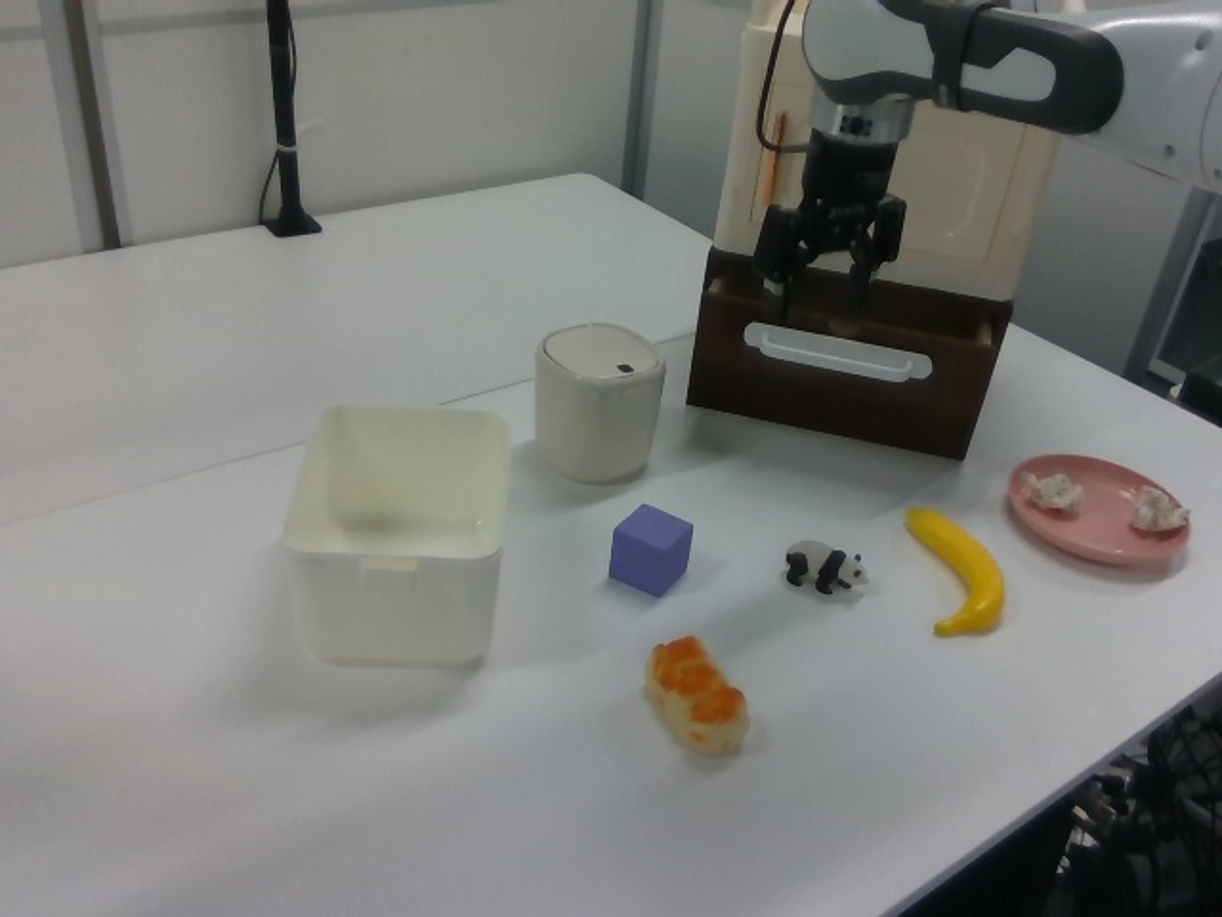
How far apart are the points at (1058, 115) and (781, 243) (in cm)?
32.3
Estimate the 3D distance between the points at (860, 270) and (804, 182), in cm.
11.8
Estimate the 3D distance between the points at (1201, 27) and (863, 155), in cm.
33.1
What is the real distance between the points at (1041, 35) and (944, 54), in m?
0.067
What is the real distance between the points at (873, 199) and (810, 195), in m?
0.054
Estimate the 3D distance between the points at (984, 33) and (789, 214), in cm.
28.1
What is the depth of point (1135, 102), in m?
0.687
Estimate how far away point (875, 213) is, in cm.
104.6
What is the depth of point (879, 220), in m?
1.063
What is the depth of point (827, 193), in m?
0.995
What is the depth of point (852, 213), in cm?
103.1
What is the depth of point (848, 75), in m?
0.819
